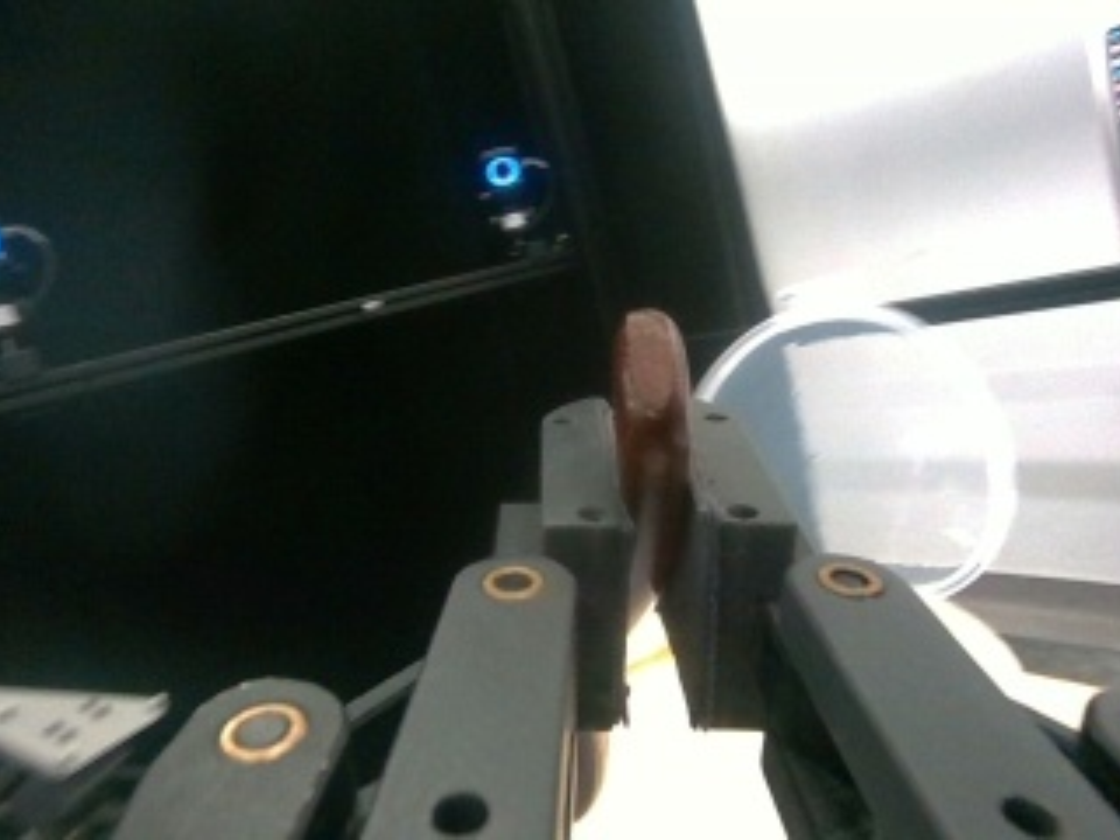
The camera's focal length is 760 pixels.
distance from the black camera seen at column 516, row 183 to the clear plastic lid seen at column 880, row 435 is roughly 1333 millimetres
